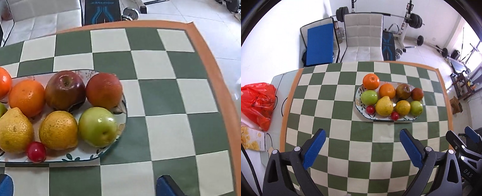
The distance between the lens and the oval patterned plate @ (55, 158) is 240 mm.
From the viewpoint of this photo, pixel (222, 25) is 1790 mm away.
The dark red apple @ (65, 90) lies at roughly 254 mm from the camera.
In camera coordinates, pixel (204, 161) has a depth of 280 mm.
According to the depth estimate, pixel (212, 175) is 269 mm from the camera.
